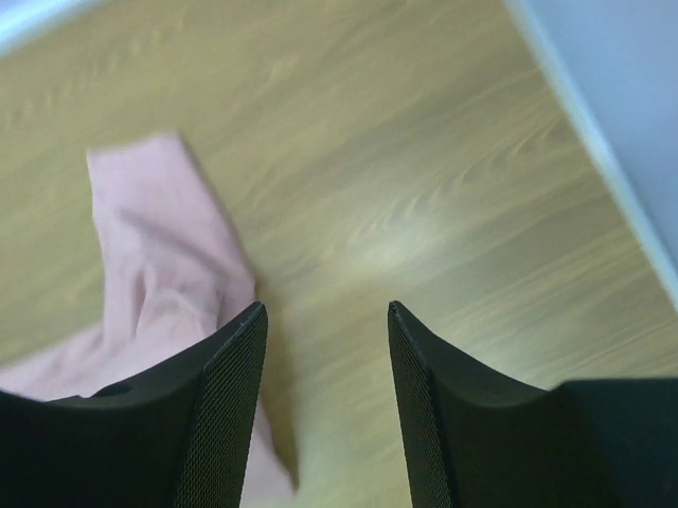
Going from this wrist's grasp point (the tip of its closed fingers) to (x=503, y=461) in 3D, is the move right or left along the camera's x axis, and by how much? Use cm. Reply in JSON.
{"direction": "right", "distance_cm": 2.7}

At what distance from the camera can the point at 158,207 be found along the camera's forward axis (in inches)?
13.83

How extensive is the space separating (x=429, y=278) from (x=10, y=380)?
0.365m

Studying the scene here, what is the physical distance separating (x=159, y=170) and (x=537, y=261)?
322 mm

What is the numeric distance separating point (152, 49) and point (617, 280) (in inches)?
17.12

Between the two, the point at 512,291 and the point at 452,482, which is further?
the point at 512,291

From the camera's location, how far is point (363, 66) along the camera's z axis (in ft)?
1.142

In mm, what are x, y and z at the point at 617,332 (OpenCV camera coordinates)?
(216, 60, 323)

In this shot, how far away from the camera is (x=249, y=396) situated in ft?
0.395

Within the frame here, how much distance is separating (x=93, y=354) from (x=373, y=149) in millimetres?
291

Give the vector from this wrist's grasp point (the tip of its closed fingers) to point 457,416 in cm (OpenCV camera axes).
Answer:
(2.3, 0.4, -8.7)

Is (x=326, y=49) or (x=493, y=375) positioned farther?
(x=326, y=49)

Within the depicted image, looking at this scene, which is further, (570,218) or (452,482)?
(570,218)

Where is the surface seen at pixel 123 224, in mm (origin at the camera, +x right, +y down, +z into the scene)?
(-186, -27, 352)

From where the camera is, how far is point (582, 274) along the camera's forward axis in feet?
1.073

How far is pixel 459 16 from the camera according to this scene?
0.346 metres

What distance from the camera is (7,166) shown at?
363 mm

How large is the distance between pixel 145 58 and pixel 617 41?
38.7cm

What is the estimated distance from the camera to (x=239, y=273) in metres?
0.344

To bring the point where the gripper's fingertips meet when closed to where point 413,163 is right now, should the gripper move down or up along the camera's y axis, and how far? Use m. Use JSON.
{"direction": "up", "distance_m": 0.096}

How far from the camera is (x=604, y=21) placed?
1.048ft

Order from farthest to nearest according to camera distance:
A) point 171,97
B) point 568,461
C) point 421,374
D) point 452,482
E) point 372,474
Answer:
point 171,97 → point 372,474 → point 421,374 → point 452,482 → point 568,461

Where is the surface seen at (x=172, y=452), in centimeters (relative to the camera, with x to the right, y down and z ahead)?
(-2.8, 3.2, 6.8)

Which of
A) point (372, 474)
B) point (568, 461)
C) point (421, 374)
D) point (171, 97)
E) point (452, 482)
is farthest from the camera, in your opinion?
point (171, 97)

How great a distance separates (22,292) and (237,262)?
0.192 m

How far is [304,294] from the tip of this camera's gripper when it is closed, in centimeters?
19.3

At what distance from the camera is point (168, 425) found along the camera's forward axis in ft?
0.219
